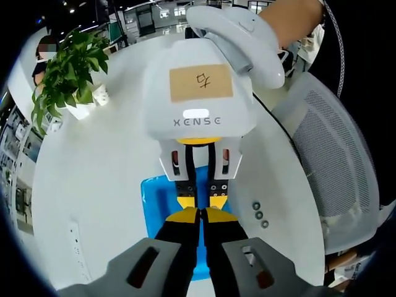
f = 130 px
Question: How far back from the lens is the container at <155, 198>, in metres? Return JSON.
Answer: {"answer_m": 0.209}

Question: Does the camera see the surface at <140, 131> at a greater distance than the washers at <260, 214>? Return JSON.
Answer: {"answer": true}

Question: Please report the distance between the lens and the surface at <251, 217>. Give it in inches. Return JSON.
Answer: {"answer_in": 7.7}

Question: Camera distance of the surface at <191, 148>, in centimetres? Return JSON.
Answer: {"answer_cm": 13.7}

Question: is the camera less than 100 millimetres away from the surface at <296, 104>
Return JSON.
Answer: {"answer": false}

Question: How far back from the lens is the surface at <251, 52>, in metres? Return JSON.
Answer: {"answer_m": 0.044}

